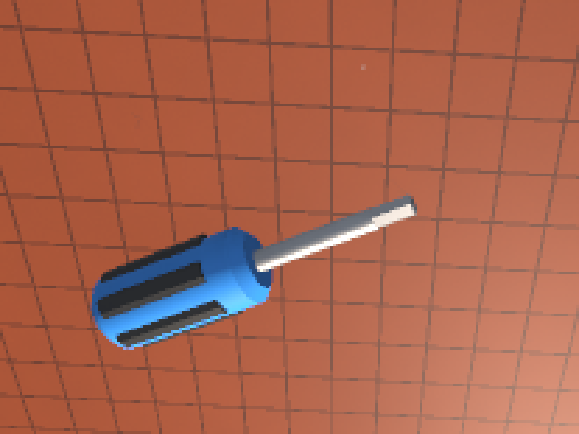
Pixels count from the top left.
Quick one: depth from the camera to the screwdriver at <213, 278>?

16.7 cm.

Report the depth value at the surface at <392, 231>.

The surface at <392, 231> sits about 17.6 cm away.

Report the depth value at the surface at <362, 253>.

18.0 cm or so.

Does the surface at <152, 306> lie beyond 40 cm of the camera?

No

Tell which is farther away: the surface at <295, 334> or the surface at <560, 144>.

Probably the surface at <295, 334>.

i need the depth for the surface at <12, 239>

19.5 cm.

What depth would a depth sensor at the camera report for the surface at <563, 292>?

Roughly 17.6 cm.

